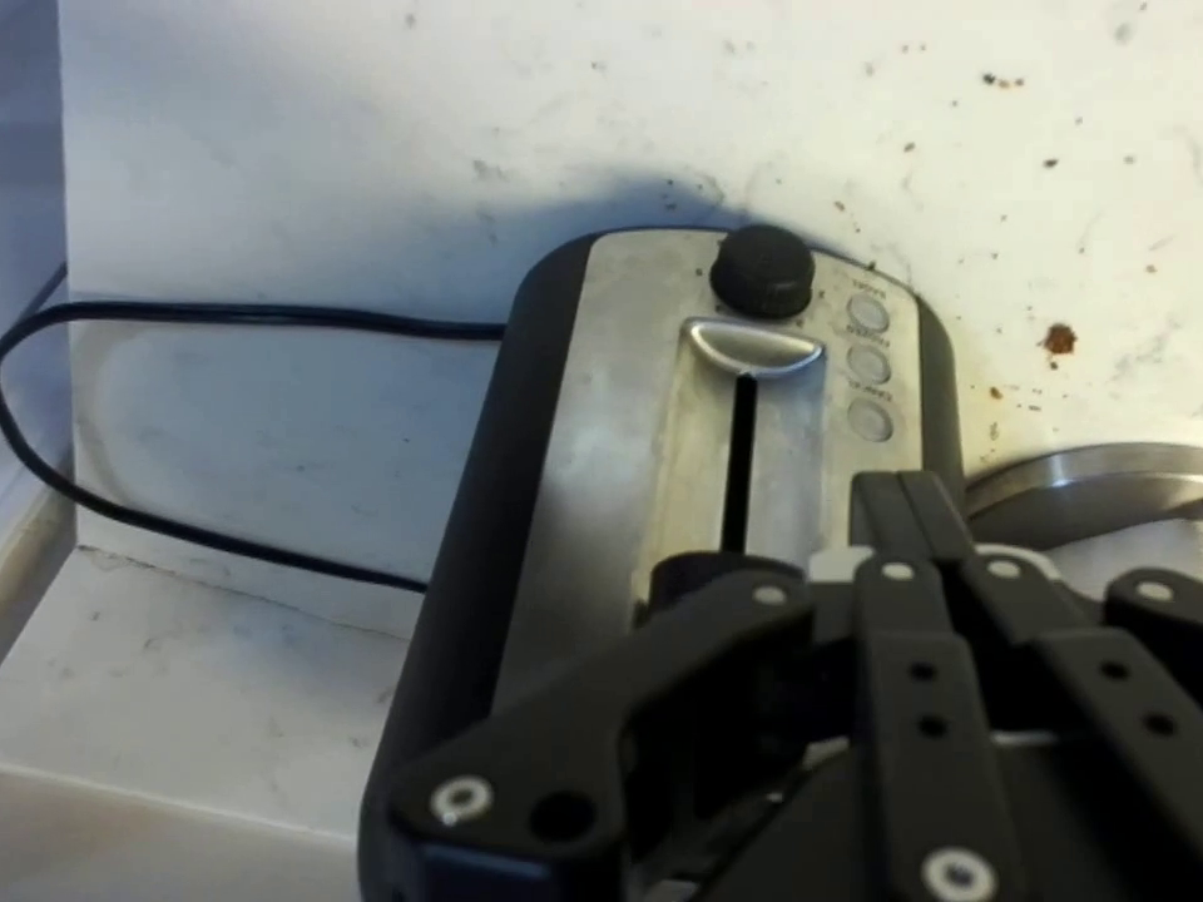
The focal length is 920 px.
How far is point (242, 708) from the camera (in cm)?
45.6
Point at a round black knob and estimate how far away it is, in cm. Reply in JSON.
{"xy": [762, 272], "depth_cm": 23.8}
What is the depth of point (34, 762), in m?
0.41
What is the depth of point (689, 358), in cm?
23.1
